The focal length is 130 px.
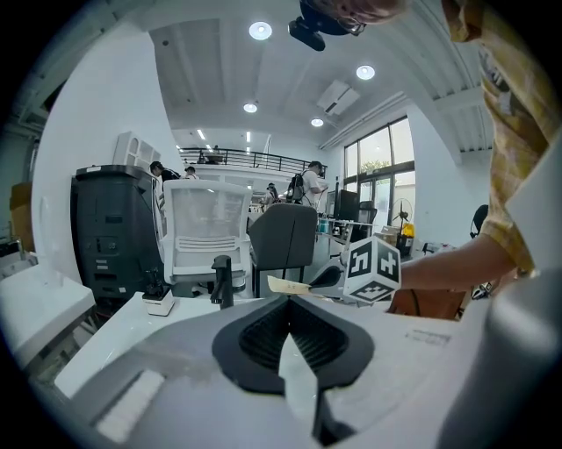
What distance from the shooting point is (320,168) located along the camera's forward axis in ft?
6.29

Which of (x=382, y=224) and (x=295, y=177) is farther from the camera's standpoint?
(x=382, y=224)

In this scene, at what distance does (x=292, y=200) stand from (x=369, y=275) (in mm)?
1770

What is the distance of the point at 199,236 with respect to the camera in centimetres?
63.9

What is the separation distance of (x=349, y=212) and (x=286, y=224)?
4.820 feet

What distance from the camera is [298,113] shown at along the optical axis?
4.00 m

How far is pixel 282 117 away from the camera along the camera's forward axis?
4.24 meters

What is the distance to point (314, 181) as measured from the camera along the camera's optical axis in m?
1.75

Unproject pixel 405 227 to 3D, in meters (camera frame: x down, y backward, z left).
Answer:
(0.020, -2.478, -2.847)

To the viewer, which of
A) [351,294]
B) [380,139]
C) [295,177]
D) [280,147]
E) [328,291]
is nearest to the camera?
[351,294]

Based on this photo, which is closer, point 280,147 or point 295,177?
point 295,177

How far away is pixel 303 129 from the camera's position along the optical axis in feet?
15.15

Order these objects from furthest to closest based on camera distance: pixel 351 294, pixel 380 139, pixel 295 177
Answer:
pixel 380 139, pixel 295 177, pixel 351 294

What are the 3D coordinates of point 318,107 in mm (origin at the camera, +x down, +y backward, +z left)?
(-4202, -3642, -1200)

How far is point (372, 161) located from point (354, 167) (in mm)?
861

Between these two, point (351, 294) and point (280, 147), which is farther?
point (280, 147)

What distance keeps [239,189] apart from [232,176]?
16.238ft

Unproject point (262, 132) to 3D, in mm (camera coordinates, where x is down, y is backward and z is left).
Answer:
(-3651, -4478, 817)

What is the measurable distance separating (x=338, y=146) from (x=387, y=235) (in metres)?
4.22

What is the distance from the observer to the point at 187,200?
54.0 cm

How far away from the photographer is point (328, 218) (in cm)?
180.7

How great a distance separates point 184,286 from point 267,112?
5.68 meters

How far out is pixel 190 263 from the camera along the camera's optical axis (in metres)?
0.61
